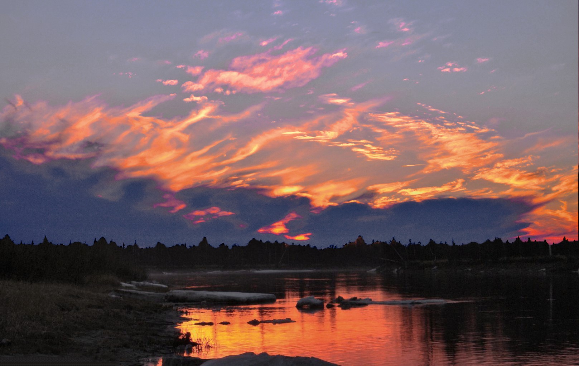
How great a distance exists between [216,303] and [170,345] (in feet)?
89.1

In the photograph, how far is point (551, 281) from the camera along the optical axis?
251 ft

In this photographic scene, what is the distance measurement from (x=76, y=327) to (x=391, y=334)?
51.8 feet

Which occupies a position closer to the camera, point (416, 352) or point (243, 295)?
point (416, 352)

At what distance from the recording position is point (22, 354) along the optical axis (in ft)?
56.2

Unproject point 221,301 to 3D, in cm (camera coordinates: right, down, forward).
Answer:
(-656, 1134, 5022)

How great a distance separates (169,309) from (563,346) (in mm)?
27339

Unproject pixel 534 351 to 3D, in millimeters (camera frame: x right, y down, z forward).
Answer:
(10288, 7110, 22016)

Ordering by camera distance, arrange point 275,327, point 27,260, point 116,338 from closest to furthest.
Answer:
point 116,338, point 275,327, point 27,260

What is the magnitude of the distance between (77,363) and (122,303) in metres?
20.5

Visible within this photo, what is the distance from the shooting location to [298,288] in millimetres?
76500

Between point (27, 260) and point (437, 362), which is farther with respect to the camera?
point (27, 260)

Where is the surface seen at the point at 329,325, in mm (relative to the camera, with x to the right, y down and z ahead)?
(2481, 8740, 32094)

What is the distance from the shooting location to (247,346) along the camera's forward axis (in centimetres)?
2411

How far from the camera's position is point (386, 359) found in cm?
2133

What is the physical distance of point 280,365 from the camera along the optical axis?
1417 centimetres

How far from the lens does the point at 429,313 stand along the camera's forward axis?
37031 millimetres

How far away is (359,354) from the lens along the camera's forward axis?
73.4 ft

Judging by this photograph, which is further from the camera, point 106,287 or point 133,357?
point 106,287

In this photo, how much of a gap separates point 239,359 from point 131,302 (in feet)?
86.4

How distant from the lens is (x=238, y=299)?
49.8 m

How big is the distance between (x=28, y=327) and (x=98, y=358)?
355cm

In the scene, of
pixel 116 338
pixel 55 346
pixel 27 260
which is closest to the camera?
pixel 55 346
